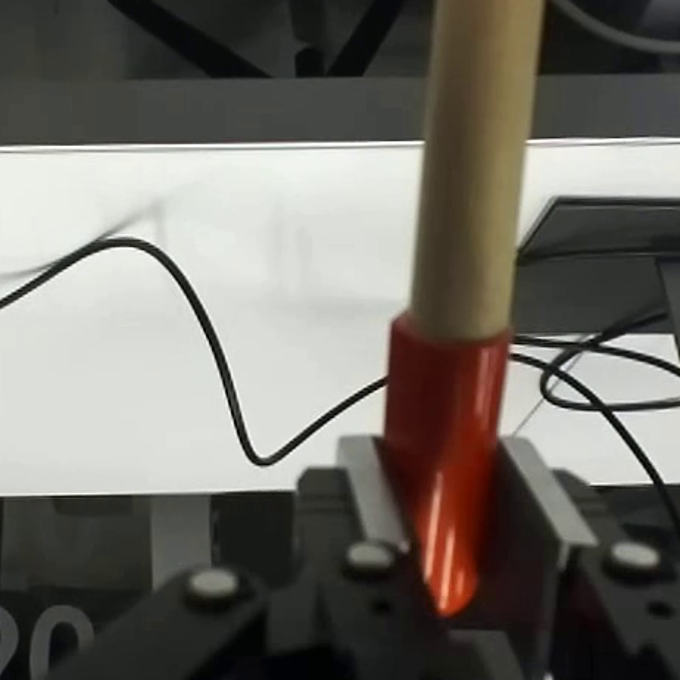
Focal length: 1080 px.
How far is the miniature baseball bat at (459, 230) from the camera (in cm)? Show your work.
Real size ~ 1.4 cm
Edge pixels: (416, 226), (516, 237)
Apparent size = sqrt((516 - 416)**2 + (237 - 226)**2) = 101 px
Depth = focal length * real size / apparent size = 1080 * 1.4 / 101 = 15.0 cm
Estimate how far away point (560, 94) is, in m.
0.563
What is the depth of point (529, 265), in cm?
68.5
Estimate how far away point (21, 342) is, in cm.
79.8
